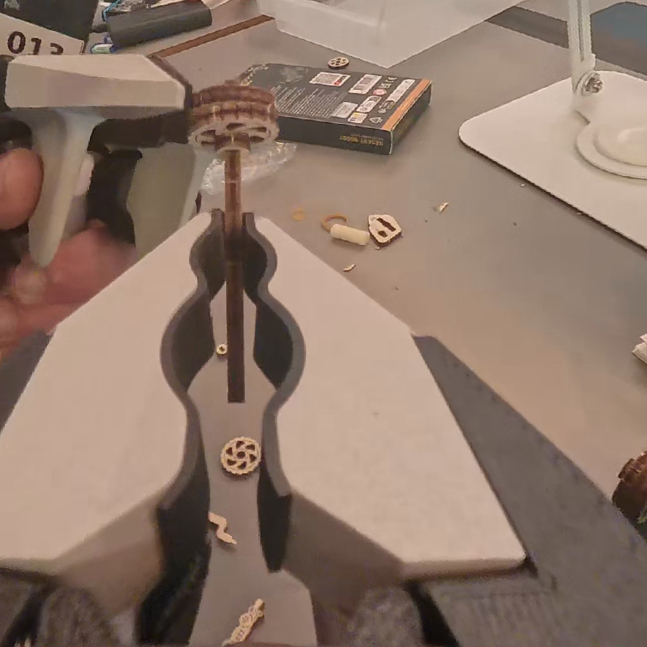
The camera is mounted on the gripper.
Input: Checking: how far is the spot at pixel (315,578) from my camera right now in cm? Use a full sentence.
Output: Looking through the camera, the spot at pixel (315,578) is about 7.6 centimetres away.
Input: Can you tell me which is farther away, the spot at pixel (384,267) or the spot at pixel (209,262)? Use a full sentence.
Output: Of the spot at pixel (384,267) and the spot at pixel (209,262), the one with the larger depth is the spot at pixel (384,267).
Input: How far into the scene is the spot at pixel (529,462), counting from the camera in cm? Use a full sentence.
Output: The distance from the camera to the spot at pixel (529,462) is 8.1 centimetres.
Input: How far does the spot at pixel (176,373) lie from the point of view of this shot in cm? Use a full sentence.
Output: Judging by eye, the spot at pixel (176,373) is 9.2 centimetres from the camera.
Input: Estimate how far from the lens the spot at pixel (427,16) is. Measure in cm. Use a full sentence.
Output: The camera is separated from the spot at pixel (427,16) by 60.5 centimetres.
Input: How far into the scene is the spot at pixel (112,245), counting from the camera in cm? Use a full sentence.
Output: From where the picture was taken, the spot at pixel (112,245) is about 21.1 centimetres away.
